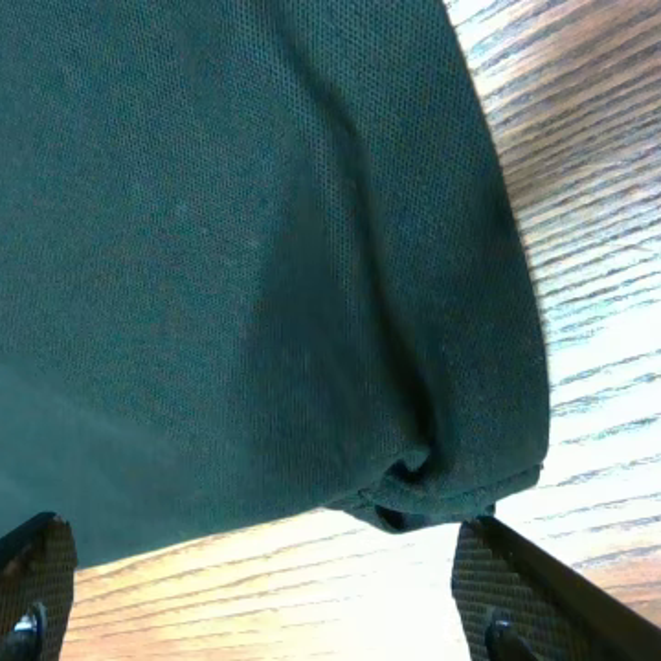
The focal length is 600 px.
Distance from the claw tips to the cloth @ [107, 274] is estimated at 0.093 meters.
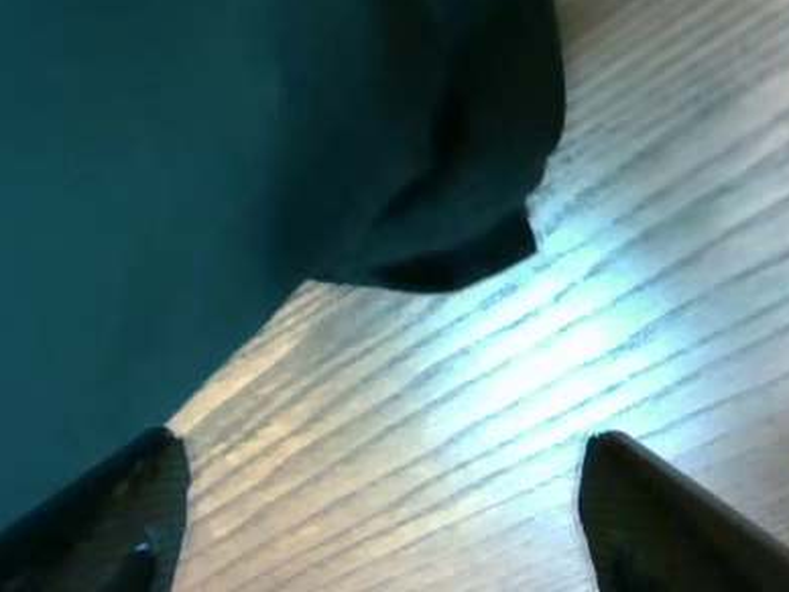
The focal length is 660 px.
Distance from the claw tips to the cloth @ [147, 90] is estimated at 0.096 meters.
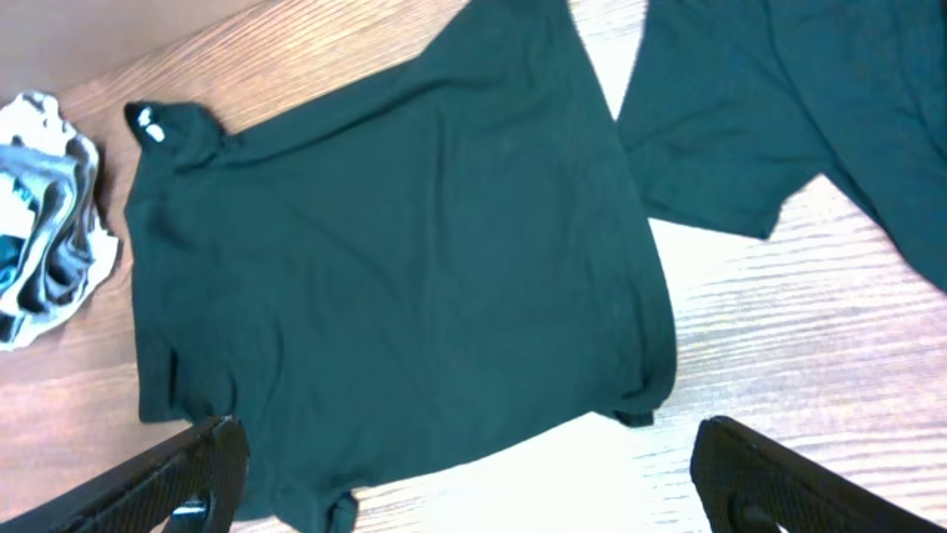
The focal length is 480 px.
Distance from the claw tips to the cloth @ [400, 290] is estimated at 0.396 meters.
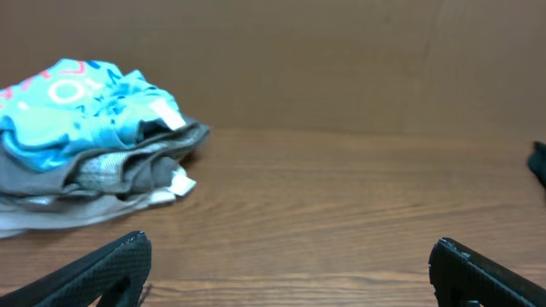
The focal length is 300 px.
Distance from the claw tips to the cloth @ [86, 121] is estimated at 0.328 meters.
